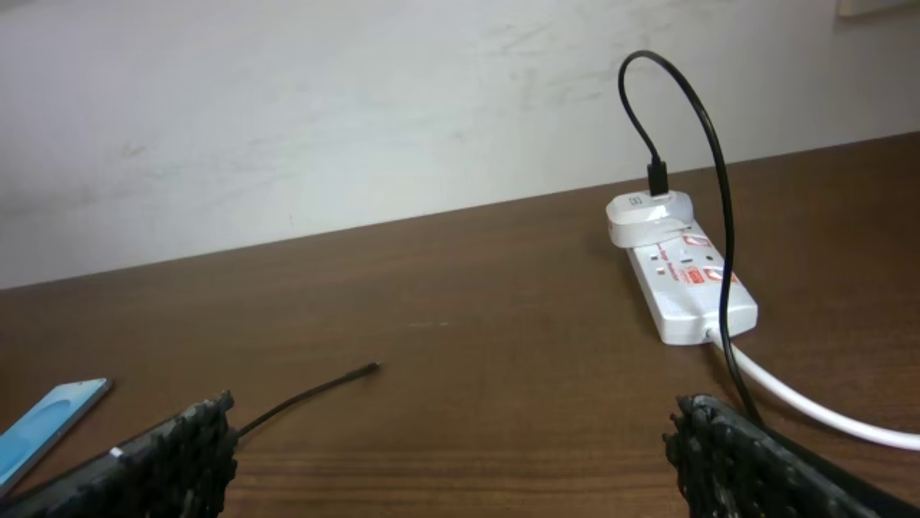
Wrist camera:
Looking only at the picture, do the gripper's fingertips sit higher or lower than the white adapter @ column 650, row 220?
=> lower
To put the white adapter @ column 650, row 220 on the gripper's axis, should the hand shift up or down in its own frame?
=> down
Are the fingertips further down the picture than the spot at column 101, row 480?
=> no
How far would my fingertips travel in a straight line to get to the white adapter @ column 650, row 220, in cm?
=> 34.7 centimetres
